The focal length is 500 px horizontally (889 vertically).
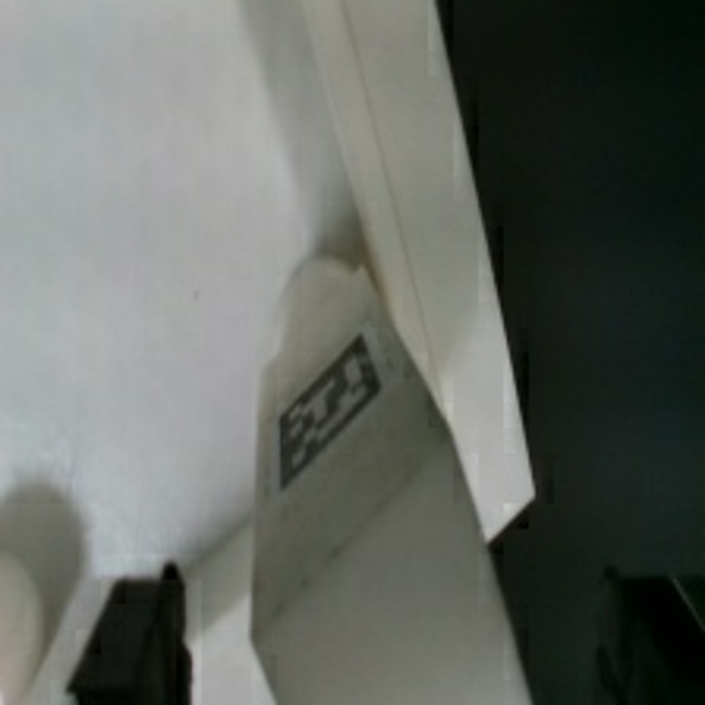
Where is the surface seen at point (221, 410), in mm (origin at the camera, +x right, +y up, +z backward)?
(-42, -11, -154)

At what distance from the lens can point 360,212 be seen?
0.144 m

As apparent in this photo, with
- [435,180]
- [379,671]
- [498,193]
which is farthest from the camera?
[498,193]

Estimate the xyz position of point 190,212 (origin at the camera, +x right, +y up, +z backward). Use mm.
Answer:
(-48, 22, -143)

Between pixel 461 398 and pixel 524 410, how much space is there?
0.045m

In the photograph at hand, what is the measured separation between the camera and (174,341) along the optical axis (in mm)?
148

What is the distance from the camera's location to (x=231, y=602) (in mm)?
139

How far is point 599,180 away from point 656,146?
0.021 m

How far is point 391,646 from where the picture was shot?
0.069m

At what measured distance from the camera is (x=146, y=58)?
0.443 feet

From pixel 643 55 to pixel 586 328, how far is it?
53mm

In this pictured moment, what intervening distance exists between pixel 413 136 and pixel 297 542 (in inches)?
2.86

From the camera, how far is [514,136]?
158mm

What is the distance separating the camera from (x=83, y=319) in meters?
0.143

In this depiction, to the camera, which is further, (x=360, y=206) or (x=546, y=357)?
(x=546, y=357)

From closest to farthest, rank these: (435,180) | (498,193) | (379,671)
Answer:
(379,671), (435,180), (498,193)

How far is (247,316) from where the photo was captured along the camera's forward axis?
0.151 m

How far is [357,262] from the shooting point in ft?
0.505

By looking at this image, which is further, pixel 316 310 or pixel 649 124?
pixel 649 124

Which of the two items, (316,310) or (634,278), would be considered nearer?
(316,310)

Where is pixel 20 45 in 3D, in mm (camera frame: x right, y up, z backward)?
(-88, 44, -129)
